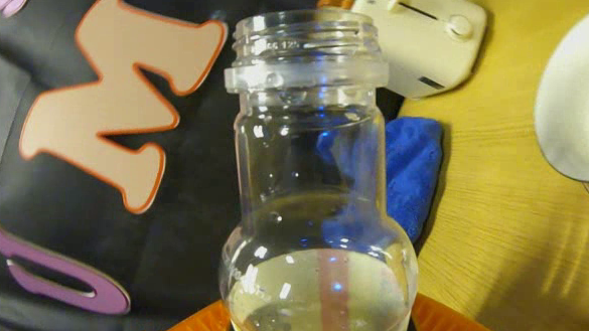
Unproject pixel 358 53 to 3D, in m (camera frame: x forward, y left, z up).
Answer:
(0.078, -0.016, 0.033)

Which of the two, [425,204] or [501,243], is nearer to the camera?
[501,243]

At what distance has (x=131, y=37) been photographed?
45.3 cm

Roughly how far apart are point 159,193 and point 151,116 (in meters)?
0.138

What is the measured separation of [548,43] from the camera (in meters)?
0.178

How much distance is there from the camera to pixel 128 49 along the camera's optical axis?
0.454m

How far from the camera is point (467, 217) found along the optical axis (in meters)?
0.221

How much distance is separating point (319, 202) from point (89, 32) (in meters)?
0.593

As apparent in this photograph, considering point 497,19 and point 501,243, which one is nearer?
point 501,243

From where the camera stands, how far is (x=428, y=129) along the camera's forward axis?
30.5cm

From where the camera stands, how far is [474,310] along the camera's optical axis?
16.1 cm

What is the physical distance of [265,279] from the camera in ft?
0.283

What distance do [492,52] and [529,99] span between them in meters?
0.105

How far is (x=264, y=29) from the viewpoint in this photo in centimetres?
7.8

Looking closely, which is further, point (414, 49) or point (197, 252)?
point (197, 252)

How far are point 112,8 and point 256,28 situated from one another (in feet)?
1.831

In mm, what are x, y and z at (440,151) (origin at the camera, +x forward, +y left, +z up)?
(287, -140, 15)

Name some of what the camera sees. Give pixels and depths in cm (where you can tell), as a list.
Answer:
- cream toaster (422, 31): 26.7 cm
- blue towel (412, 167): 29.7 cm
- clear glass water bottle (318, 227)
- yellow wooden counter (565, 268): 11.0 cm
